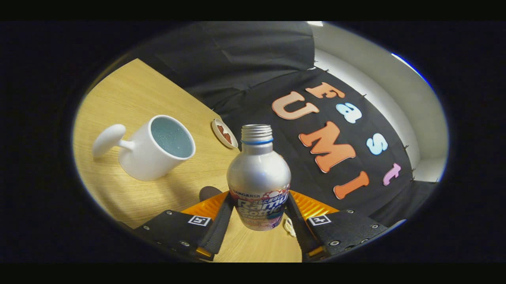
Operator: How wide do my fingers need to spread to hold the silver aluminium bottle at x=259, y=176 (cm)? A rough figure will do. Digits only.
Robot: 6
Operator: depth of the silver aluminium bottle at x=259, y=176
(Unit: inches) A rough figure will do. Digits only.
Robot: 4
